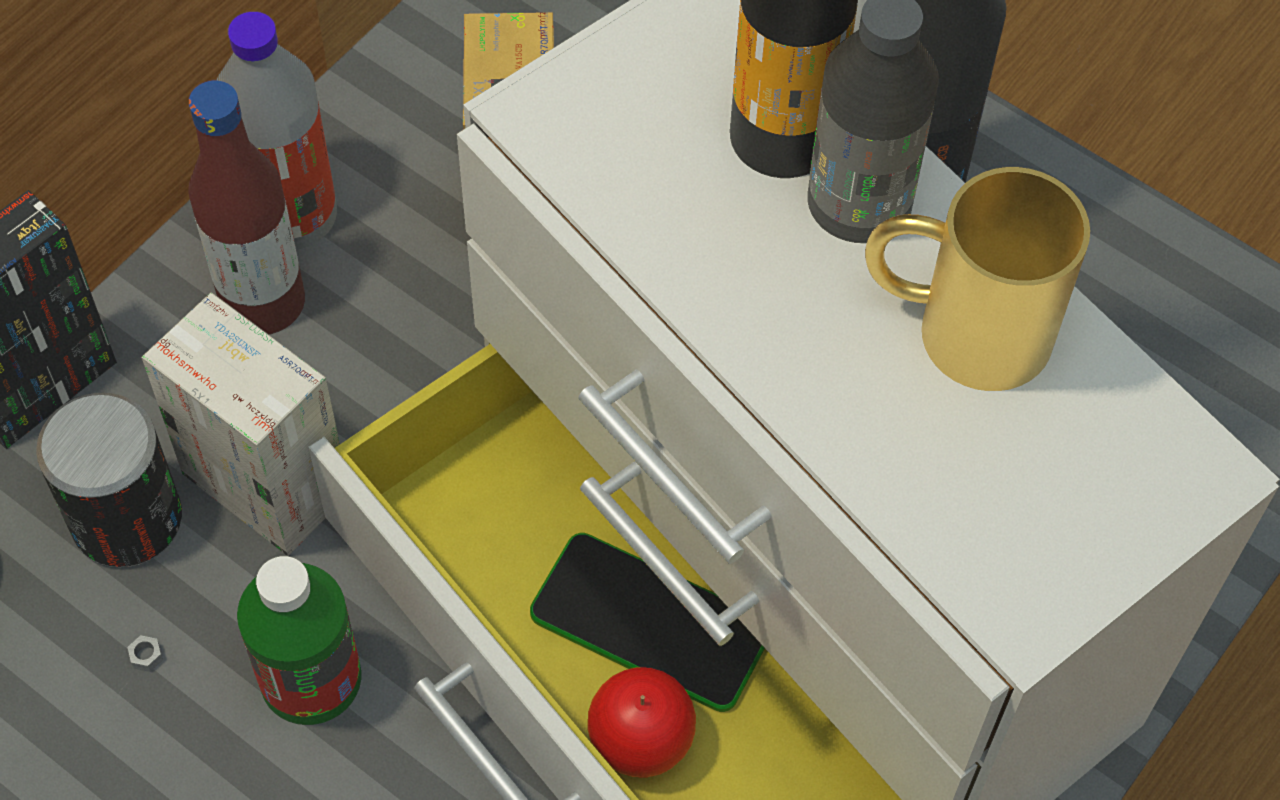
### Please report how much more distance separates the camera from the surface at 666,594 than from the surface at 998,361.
Estimated 0.31m.

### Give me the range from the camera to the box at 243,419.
The box at 243,419 sits about 1.36m away.

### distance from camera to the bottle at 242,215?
The depth is 1.45m.

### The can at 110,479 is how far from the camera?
Looks like 1.40m.

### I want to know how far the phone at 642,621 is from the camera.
1.45m or so.

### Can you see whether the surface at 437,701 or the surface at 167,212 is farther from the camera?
The surface at 167,212 sits farther back.

